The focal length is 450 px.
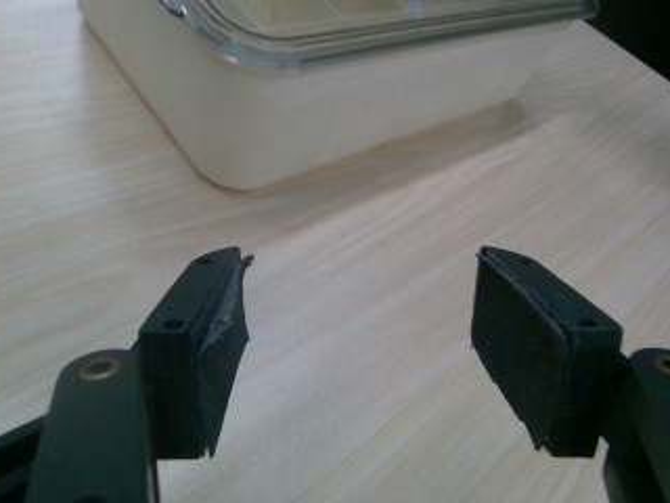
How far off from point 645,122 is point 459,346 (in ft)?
1.163

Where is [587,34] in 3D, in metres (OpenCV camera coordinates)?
(0.288, -0.248, 0.528)

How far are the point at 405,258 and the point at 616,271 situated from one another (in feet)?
0.475

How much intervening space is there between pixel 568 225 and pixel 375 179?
13.2 cm

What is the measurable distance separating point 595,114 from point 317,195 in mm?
303

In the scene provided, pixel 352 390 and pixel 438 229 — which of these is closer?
pixel 352 390

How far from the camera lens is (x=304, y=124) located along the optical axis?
0.207m

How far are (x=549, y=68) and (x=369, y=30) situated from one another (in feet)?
1.051

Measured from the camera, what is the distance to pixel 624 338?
25.2 centimetres

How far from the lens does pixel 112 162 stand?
0.701ft

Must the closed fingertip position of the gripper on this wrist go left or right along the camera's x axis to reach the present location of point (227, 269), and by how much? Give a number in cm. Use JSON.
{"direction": "left", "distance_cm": 2.7}

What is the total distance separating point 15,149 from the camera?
201 millimetres

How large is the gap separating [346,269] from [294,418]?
0.076m

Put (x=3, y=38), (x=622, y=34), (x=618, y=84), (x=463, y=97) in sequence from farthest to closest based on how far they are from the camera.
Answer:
(x=622, y=34), (x=618, y=84), (x=463, y=97), (x=3, y=38)

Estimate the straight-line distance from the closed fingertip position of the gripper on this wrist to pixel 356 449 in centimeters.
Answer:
9.1

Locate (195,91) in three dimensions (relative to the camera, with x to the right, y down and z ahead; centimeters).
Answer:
(-5.9, -6.8, 18.8)

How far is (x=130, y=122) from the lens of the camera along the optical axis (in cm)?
23.2

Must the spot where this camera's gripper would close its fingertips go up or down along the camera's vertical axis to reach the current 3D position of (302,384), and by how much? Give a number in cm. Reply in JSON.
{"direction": "down", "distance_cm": 4.7}

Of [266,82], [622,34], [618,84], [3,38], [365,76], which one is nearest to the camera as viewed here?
[266,82]

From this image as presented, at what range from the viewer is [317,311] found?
0.202 m

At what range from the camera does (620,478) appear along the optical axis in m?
0.066

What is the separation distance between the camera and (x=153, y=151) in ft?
0.739

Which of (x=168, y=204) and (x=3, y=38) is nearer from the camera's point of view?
(x=168, y=204)

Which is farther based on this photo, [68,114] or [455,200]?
[455,200]

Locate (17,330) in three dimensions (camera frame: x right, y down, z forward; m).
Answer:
(-0.115, 0.028, 0.158)

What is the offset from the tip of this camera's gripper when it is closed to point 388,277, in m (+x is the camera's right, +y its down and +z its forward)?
(0.021, 0.006, 0.113)

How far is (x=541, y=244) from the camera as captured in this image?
0.277 metres
